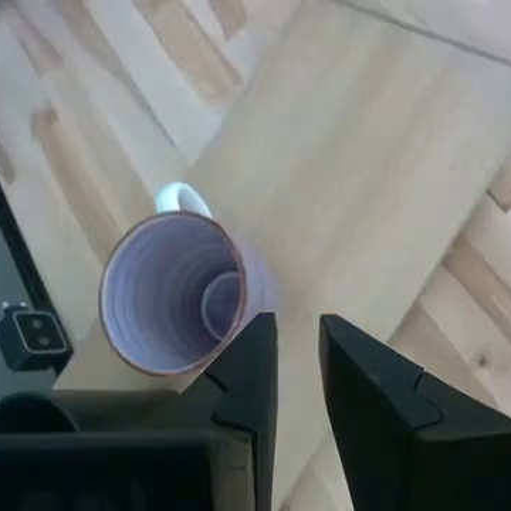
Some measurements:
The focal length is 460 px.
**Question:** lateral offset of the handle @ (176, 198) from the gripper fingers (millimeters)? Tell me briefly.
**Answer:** Roughly 65 millimetres to the left for the handle @ (176, 198).

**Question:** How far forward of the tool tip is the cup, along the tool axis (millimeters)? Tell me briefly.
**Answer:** 190 millimetres forward.

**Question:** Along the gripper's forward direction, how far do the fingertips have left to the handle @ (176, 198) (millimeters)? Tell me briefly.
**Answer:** 175 millimetres or so.

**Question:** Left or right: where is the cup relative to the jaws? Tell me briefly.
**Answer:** Left, that's it.

